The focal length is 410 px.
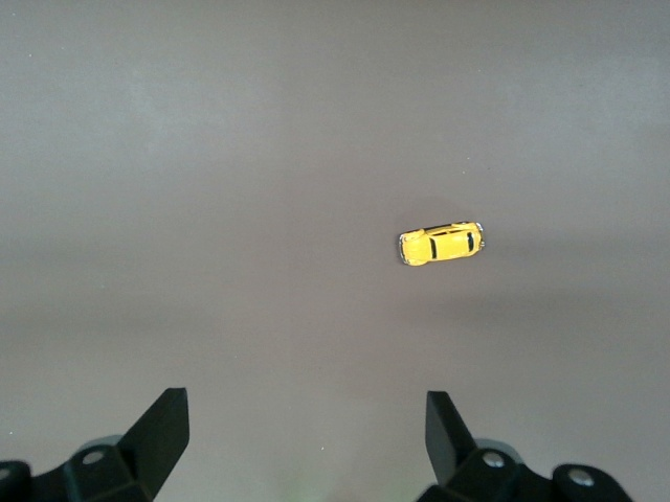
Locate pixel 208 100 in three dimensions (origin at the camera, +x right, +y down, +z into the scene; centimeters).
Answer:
(-17.1, -20.2, 53.7)

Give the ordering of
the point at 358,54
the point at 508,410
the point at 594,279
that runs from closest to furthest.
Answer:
the point at 358,54, the point at 594,279, the point at 508,410

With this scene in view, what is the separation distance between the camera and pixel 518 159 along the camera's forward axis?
54.0cm

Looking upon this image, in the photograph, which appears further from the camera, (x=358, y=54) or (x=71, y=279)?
(x=71, y=279)

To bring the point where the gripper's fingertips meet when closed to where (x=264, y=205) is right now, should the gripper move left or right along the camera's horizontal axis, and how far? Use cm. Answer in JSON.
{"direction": "left", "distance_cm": 9.1}

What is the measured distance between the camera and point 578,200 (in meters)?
0.549

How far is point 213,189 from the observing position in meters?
0.562

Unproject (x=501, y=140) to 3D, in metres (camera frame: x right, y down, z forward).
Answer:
(0.219, -0.149, 0.536)

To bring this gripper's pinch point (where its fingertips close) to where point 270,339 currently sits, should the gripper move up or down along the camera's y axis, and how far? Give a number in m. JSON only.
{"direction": "down", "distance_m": 0.070}

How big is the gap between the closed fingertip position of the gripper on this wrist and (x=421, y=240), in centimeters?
40.4

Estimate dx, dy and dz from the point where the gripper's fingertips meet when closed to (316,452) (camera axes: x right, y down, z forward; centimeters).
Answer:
(-2.3, 26.1, 48.3)

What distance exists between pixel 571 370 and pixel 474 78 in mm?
445

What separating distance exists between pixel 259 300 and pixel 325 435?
0.244m

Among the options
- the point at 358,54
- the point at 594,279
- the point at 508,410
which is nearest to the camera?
the point at 358,54

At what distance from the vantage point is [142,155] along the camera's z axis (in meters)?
0.555

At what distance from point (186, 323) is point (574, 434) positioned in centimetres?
62.0

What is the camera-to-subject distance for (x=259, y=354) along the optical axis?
613 mm

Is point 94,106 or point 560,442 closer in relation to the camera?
point 94,106

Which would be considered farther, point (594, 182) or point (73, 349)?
point (73, 349)

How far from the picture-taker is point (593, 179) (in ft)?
1.780

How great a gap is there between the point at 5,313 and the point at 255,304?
38.6 cm

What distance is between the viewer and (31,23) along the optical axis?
0.523m

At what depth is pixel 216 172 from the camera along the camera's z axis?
557 millimetres

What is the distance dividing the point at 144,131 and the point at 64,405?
457 mm

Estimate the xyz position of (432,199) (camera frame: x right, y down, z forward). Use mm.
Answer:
(131, -73, 557)

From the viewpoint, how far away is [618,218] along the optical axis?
55.2 centimetres

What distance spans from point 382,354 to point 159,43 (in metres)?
0.527
